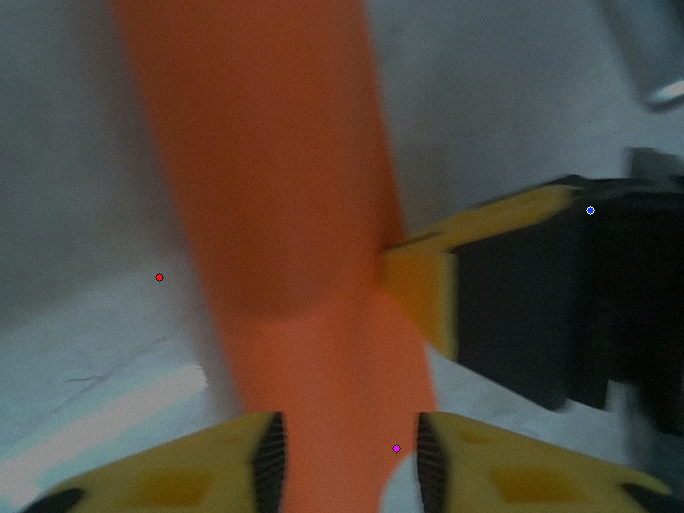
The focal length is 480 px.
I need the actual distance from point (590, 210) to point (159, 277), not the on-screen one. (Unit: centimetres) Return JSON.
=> {"estimate_cm": 11.1}
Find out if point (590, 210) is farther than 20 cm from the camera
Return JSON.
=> {"estimate": false}
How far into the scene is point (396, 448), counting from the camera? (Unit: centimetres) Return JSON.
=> {"estimate_cm": 19.3}
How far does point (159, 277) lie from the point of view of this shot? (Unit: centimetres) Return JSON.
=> {"estimate_cm": 12.6}
